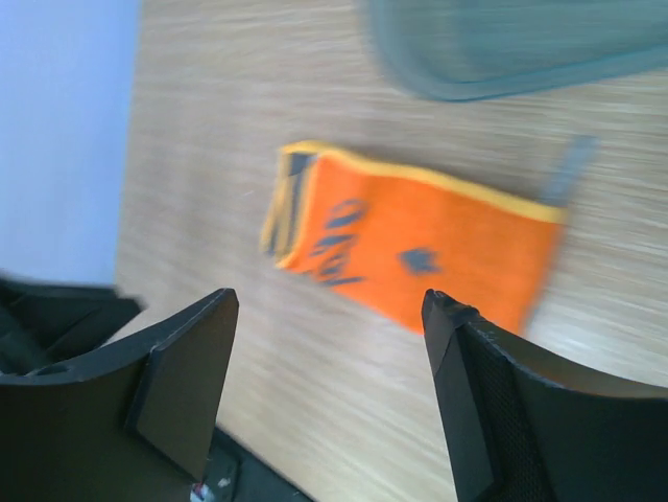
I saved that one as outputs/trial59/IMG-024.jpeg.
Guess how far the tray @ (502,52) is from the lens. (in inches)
11.9
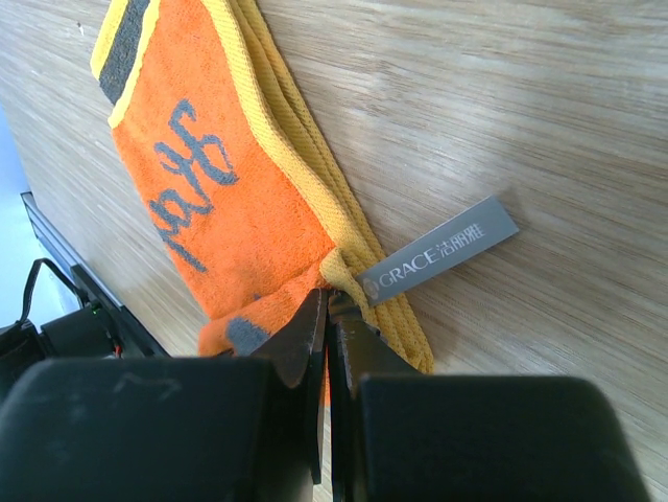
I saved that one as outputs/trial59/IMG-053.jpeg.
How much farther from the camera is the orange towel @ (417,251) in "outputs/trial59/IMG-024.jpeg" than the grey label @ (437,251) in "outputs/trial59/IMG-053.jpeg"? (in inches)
9.0
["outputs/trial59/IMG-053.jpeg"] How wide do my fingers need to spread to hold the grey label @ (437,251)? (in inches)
0.5
